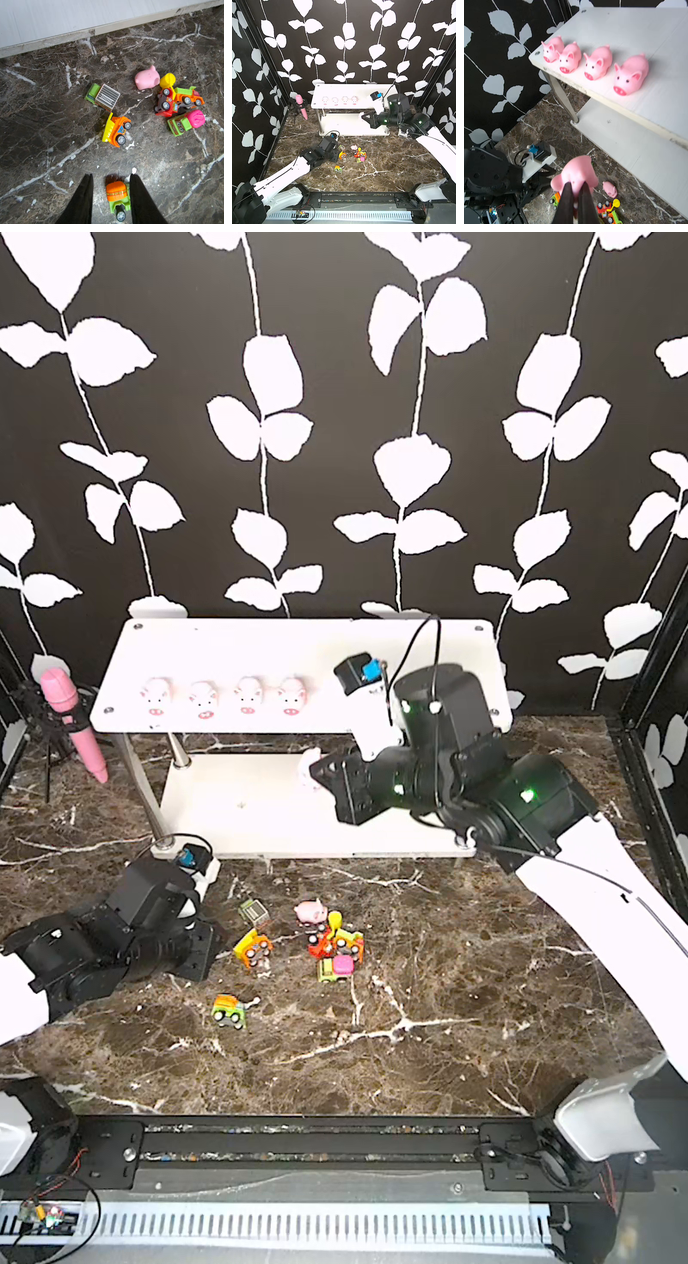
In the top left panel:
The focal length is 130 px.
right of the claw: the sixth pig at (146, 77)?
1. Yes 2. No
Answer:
1
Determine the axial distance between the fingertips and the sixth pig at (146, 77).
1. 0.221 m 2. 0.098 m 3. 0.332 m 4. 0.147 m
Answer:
4
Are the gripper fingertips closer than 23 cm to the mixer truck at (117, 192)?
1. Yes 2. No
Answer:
1
